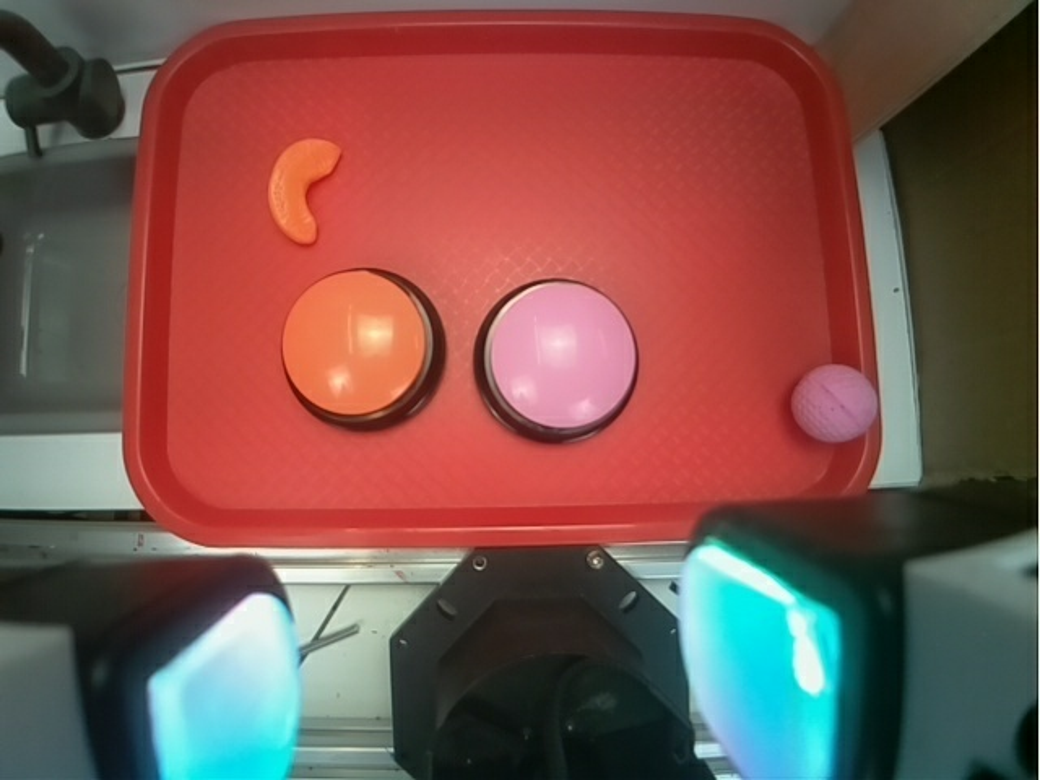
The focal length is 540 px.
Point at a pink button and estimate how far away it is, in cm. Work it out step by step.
Position in the image: (558, 356)
Edge pixels: (557, 280), (557, 442)
Size in the image = 442 - 280 = 162 px
Real size ≈ 8.5 cm
Distance from the camera = focal length × real size / size in the image = 540 × 8.5 / 162 = 28.3 cm
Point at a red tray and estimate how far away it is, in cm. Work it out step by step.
Position in the image: (520, 99)
Edge pixels: (130, 285), (866, 271)
Size in the image = √((866 - 130)² + (285 - 271)²) = 736 px
Real size ≈ 41.7 cm
Distance from the camera = focal length × real size / size in the image = 540 × 41.7 / 736 = 30.6 cm
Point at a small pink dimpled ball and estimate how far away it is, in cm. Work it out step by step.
Position in the image: (832, 402)
Edge pixels: (790, 403), (878, 403)
Size in the image = 878 - 790 = 88 px
Real size ≈ 4.3 cm
Distance from the camera = focal length × real size / size in the image = 540 × 4.3 / 88 = 26.4 cm
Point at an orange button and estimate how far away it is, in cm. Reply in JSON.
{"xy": [359, 346], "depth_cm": 26.6}
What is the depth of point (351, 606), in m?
0.294
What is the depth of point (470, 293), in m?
0.305
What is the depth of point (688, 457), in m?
0.300
